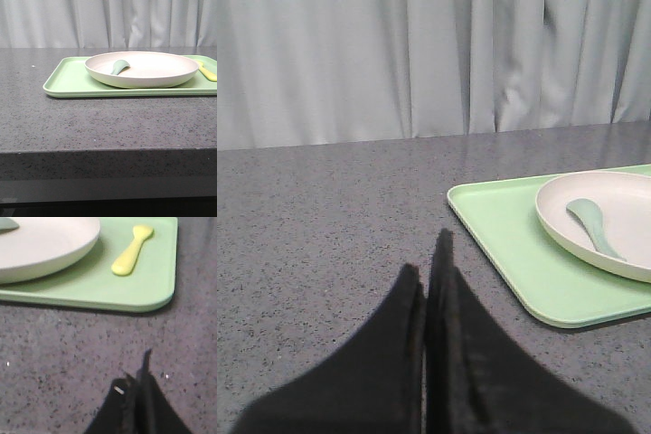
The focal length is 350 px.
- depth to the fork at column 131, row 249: 41.0 cm
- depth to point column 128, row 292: 33.9 cm
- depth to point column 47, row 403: 22.9 cm
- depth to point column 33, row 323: 30.3 cm
